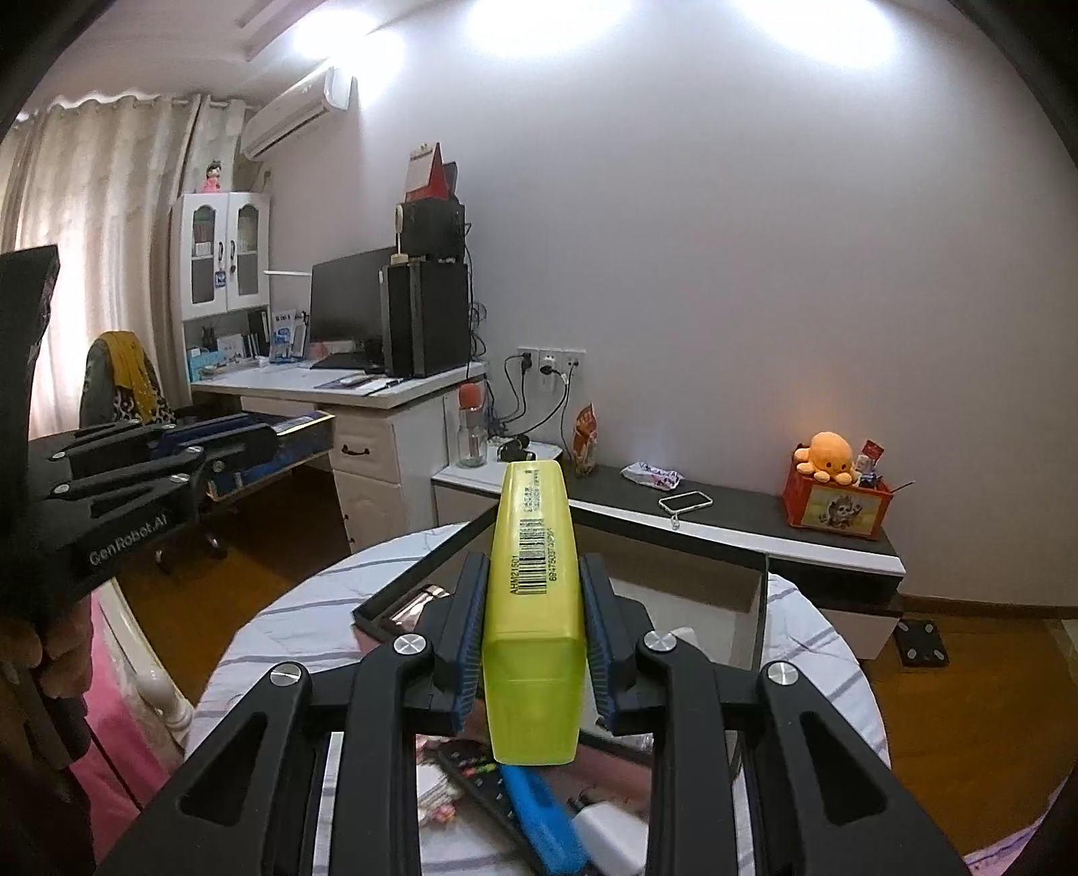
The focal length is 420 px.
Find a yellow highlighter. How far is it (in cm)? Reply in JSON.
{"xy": [533, 624], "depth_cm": 9.0}
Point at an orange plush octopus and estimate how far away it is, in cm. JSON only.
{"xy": [829, 457], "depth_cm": 93.8}
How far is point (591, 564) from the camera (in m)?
0.11
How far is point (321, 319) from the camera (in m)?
1.55
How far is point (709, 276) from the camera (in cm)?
108.7
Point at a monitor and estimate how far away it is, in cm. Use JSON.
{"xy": [345, 296], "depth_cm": 146.2}
